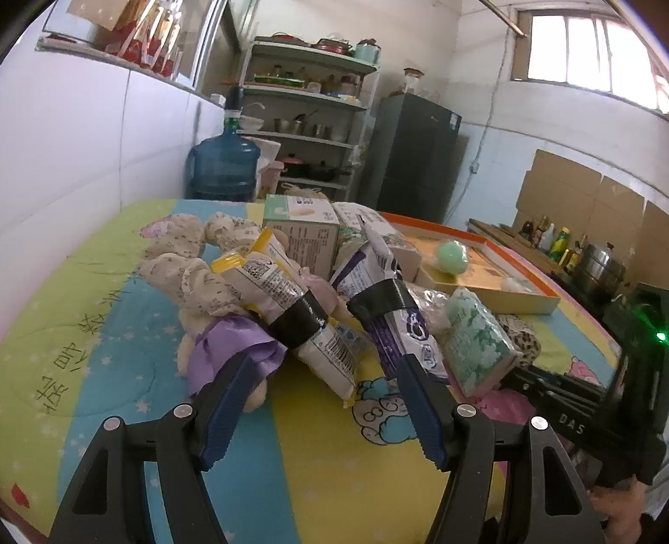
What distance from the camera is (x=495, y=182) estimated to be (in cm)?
170.9

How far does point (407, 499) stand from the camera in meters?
0.096

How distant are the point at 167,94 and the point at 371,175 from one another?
185.8 centimetres

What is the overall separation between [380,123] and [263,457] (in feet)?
7.822

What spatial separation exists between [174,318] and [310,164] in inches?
84.86

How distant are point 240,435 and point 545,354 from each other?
325 mm

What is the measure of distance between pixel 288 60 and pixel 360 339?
2.395 meters

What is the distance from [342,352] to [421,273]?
0.143m

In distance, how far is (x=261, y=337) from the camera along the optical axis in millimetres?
126

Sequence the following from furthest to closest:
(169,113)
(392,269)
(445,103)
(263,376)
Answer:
(445,103)
(169,113)
(392,269)
(263,376)

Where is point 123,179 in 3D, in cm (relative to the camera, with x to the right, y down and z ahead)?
(-39.1, -18.1, 35.8)

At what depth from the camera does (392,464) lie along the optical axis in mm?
116

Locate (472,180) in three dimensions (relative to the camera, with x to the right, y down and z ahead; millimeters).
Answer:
(1169, -789, 1947)

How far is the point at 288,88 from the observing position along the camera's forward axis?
159.9 centimetres

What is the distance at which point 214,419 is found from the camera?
0.218ft

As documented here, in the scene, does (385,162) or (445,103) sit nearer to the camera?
(385,162)

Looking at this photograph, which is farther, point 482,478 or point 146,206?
point 146,206

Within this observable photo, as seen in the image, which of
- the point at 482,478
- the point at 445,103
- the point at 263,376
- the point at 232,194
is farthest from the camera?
the point at 445,103

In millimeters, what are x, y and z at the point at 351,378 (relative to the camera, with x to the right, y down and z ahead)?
(10, 59, 139)

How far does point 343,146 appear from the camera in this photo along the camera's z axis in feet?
6.386

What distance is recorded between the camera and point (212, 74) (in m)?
1.248

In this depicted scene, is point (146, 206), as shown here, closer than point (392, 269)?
No

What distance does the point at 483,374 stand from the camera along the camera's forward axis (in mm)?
153
